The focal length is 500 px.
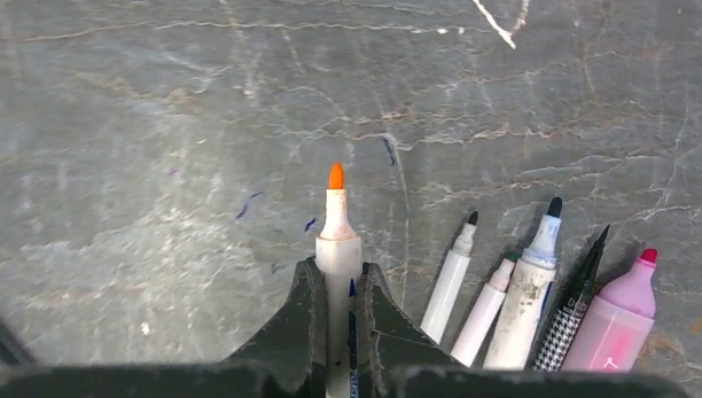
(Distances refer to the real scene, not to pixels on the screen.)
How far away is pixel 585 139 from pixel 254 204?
0.435 feet

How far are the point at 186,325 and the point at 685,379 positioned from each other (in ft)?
0.686

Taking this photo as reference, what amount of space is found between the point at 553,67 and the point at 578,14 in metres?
0.021

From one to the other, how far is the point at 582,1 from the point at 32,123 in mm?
219

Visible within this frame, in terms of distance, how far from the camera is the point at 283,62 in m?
0.193

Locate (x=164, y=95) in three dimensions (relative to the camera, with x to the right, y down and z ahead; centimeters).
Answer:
(-7.3, -4.0, 19.6)

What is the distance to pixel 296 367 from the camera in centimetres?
7.4

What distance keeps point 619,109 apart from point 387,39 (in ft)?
0.307

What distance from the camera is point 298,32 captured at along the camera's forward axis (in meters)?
0.192

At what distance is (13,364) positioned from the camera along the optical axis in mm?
209

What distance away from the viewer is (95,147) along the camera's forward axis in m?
0.199

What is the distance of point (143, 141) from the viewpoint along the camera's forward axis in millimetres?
198

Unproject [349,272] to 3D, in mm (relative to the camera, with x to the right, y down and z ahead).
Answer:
(0, 19, 131)

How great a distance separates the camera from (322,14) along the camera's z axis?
191 mm

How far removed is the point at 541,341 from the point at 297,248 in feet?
0.352

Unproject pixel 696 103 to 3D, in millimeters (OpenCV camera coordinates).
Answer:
(133, -36, 190)

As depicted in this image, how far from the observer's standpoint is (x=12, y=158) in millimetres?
200

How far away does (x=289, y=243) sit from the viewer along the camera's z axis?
0.200 meters
